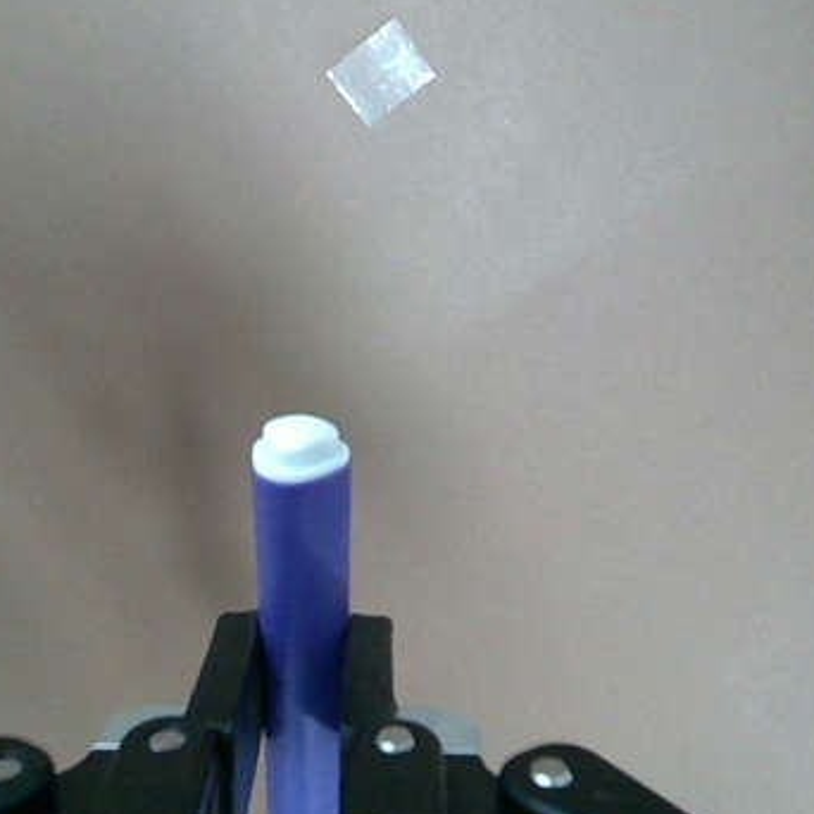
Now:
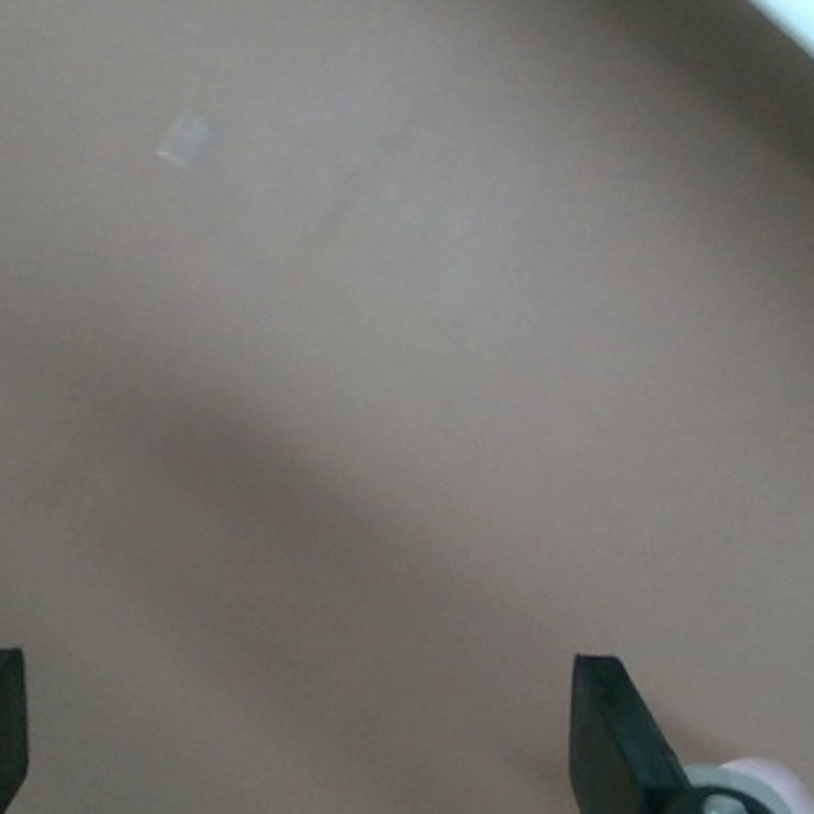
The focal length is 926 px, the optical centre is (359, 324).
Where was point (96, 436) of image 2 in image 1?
[82, 486]
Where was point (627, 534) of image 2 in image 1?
out of view
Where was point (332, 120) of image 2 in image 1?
[624, 122]
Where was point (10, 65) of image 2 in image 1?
out of view
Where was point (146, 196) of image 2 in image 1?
[285, 140]
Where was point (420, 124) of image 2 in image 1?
[754, 179]
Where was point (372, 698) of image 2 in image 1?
out of view
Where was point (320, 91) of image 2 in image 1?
[624, 69]
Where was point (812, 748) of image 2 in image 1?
out of view
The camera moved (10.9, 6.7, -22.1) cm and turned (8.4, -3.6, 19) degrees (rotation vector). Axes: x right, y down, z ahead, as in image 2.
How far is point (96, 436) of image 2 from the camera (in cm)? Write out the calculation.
Match in image 1: (82, 486)
Lens distortion: small
Corrected for the turn = (82, 486) rotated by (-8.4, 3.6, -19) degrees = (225, 700)
Parallax in y = 700 - 436 = 264 px
Pixels from centre = 700 - 324 = 376 px
Depth = (focal length * move down - pixels from centre * move ahead) / parallax = (926 * 6.7 - 376 * (-22.1)) / 264 = (6204.2 - (-8309.6)) / 264 = 14513.8 / 264 = 55.0 cm
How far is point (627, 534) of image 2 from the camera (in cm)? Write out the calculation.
Match in image 1: out of view, so can't triangulate
Estimated depth ≈ 56.1 cm
